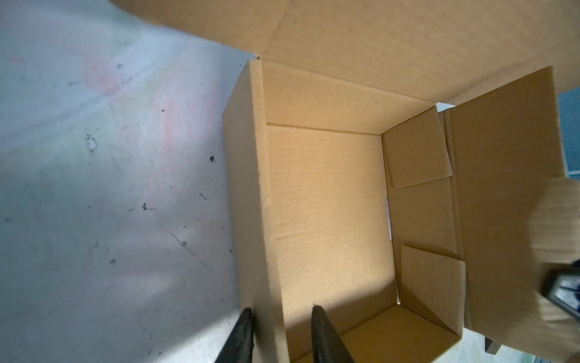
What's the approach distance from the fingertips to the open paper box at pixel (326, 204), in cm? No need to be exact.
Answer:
Along where the gripper points, the separation between its tips and the open paper box at pixel (326, 204) is 8 cm.
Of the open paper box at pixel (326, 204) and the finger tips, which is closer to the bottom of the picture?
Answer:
The finger tips are closer to the bottom edge than the open paper box at pixel (326, 204).
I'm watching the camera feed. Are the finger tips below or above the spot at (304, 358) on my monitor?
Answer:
In the camera image, the finger tips are above the spot at (304, 358).
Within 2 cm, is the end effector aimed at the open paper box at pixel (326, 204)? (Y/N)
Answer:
N
